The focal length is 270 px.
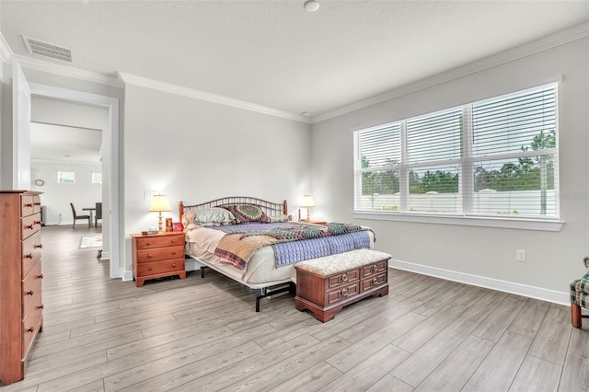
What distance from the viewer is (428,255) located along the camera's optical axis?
155 inches

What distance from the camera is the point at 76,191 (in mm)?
11086

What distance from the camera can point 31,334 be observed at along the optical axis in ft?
6.37

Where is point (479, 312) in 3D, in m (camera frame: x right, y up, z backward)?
(1.83, -1.16, -2.67)

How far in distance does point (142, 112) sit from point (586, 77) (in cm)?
526

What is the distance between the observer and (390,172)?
453cm

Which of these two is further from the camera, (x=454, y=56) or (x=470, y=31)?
(x=454, y=56)

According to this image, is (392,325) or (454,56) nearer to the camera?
(392,325)

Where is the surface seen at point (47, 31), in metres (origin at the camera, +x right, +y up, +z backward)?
(-2.53, 1.68, -2.76)

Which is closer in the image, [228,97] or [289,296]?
[289,296]

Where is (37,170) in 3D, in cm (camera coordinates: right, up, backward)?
(-984, 97, -1030)

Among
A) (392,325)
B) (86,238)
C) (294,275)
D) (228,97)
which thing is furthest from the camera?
(86,238)

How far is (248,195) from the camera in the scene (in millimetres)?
5008

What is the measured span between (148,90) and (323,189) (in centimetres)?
352

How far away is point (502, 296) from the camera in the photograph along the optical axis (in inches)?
120

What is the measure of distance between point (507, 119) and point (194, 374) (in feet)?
13.5

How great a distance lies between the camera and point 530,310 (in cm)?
269

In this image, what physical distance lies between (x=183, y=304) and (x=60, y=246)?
5383 millimetres

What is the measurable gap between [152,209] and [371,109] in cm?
383

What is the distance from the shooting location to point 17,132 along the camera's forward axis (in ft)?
8.64

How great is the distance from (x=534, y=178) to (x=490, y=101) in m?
1.07

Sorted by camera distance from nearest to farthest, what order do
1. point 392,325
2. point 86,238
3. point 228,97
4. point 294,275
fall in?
point 392,325 < point 294,275 < point 228,97 < point 86,238

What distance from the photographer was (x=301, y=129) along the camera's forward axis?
5.79 m
